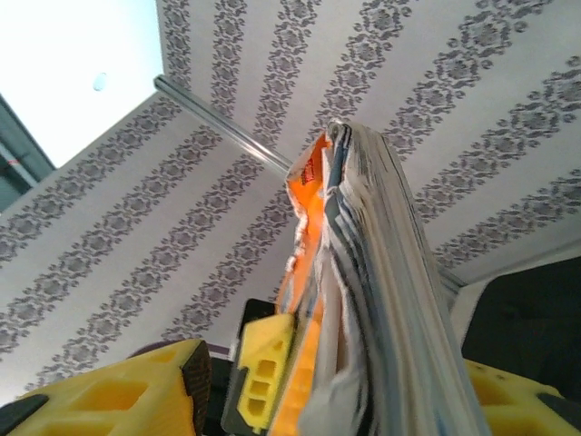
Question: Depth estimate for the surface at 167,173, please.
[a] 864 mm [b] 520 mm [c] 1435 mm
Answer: a

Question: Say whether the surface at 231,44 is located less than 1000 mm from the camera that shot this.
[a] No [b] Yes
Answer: b

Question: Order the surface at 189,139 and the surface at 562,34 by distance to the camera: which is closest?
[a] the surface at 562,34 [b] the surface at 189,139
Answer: a

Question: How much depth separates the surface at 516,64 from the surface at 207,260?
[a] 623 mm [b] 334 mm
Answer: b

